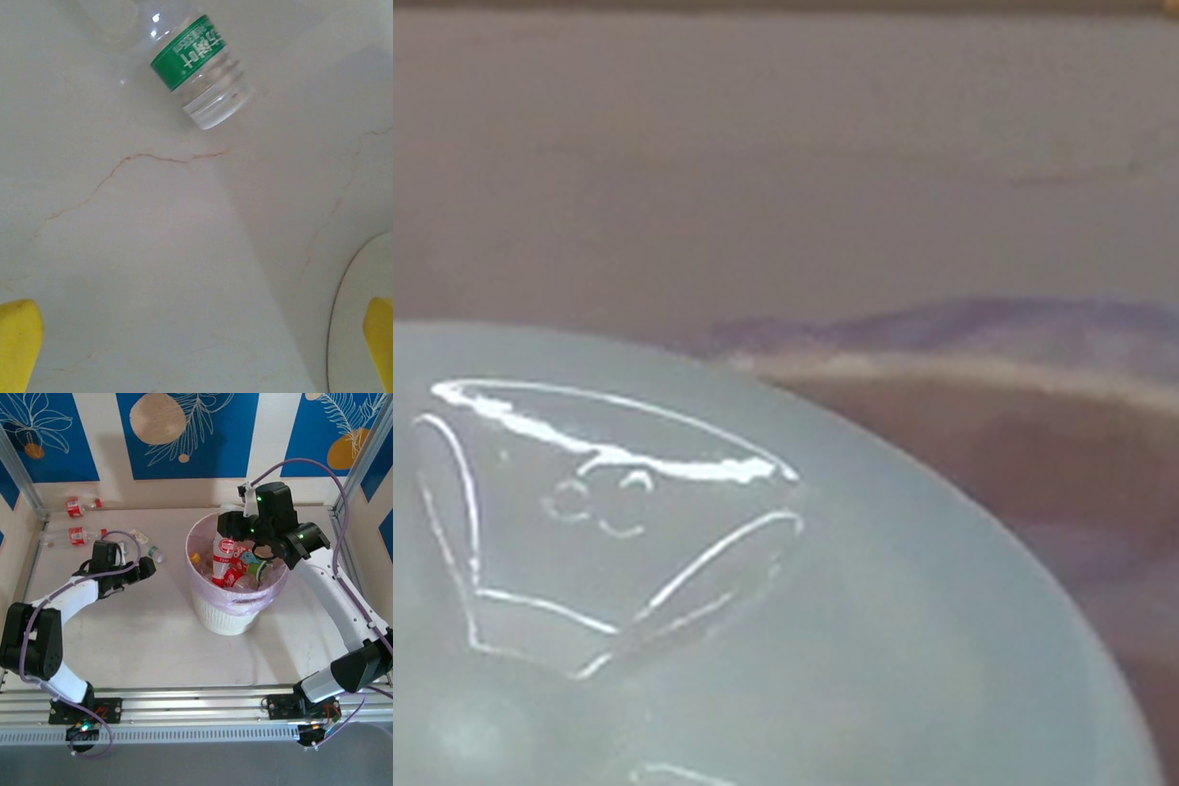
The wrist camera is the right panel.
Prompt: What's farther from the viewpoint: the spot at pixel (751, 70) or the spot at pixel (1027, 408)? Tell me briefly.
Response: The spot at pixel (751, 70) is farther.

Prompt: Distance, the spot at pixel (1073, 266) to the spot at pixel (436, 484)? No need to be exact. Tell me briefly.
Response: Best guess: 43 cm.

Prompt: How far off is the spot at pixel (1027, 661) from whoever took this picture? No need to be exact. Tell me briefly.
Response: The spot at pixel (1027, 661) sits about 8 cm away.

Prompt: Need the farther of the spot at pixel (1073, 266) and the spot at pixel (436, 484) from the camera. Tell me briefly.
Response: That's the spot at pixel (1073, 266).

